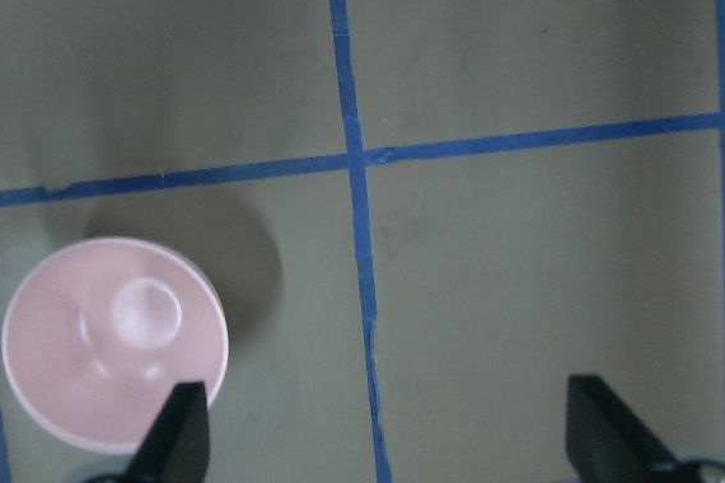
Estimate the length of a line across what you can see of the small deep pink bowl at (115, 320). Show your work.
Actual size ≈ 12.3 cm
Opposite edges: (17, 398), (208, 282)
Apparent size = sqrt((208 - 17)^2 + (398 - 282)^2) = 223 px
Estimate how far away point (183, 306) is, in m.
0.36
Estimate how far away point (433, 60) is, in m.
0.36
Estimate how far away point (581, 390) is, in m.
0.14
